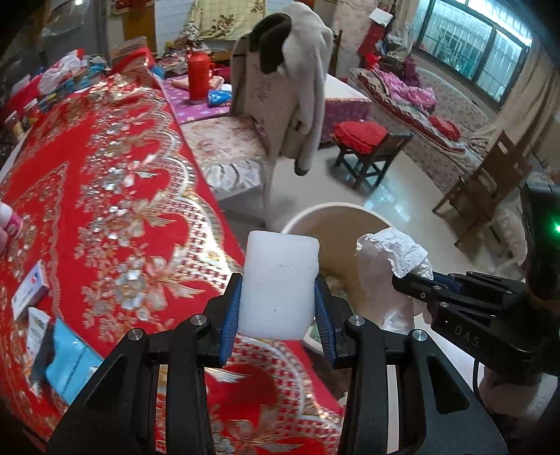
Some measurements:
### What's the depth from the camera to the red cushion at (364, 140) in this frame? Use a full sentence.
As far as I can tell, the red cushion at (364, 140) is 115.4 centimeters from the camera.

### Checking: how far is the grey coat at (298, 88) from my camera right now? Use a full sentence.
In this image, the depth of the grey coat at (298, 88) is roughly 49.1 centimeters.

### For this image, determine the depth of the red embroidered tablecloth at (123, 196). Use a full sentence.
The image puts the red embroidered tablecloth at (123, 196) at a depth of 26.9 centimeters.

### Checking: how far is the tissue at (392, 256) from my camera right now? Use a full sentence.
The tissue at (392, 256) has a depth from the camera of 13.4 centimeters.

